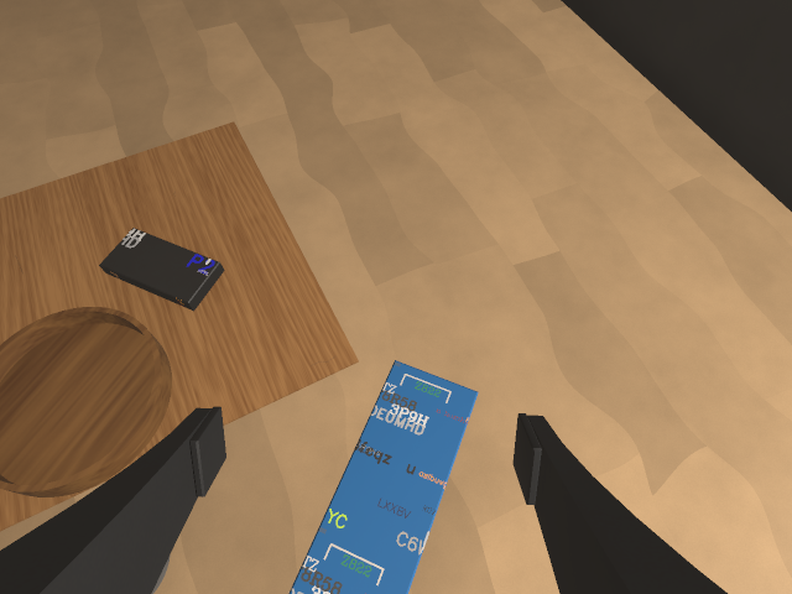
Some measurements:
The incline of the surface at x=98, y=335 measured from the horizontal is 0°.
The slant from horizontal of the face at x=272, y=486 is 0°.
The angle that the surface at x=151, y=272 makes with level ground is 0°.
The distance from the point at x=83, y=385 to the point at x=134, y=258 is 10.0cm.
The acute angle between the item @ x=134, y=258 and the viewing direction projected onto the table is 65°.
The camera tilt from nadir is 31°.
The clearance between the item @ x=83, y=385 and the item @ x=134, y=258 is 2.7cm.
